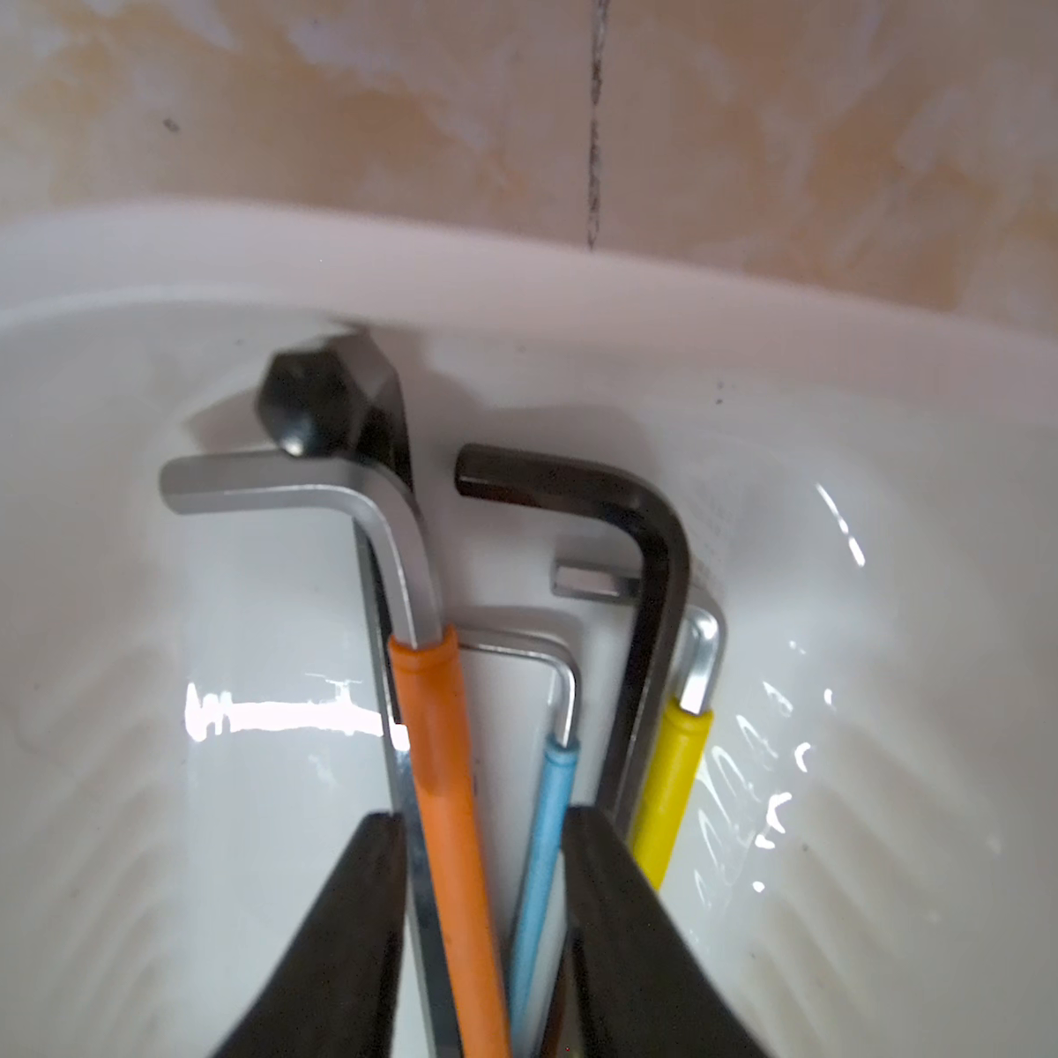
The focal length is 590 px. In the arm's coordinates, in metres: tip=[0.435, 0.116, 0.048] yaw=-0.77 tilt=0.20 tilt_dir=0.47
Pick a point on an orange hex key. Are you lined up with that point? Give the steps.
Orange hex key: pixel (437, 733)
Going straight down, the gripper lands at: (470, 799)
Error right in the image ≈ -0.005 m
Error up in the image ≈ 0.014 m
Image right, in the arm's axes = (cos(yaw), sin(yaw)) = (cos(-0.77), sin(-0.77)) = (0.718, -0.696)
Image up, in the arm's axes = (-sin(yaw), cos(yaw)) = (0.696, 0.718)
Move = error right × image right + error up × image up = -0.005 × (0.718, -0.696) + 0.014 × (0.696, 0.718) = (0.006, 0.014) m
New position = tip + move = (0.435, 0.116) + (0.006, 0.014) = (0.441, 0.130) m
Distance to move = √(0.006² + 0.014²) = 0.015 m
Lined up (within 0.02 m)? 0.015 < 0.02, so yes
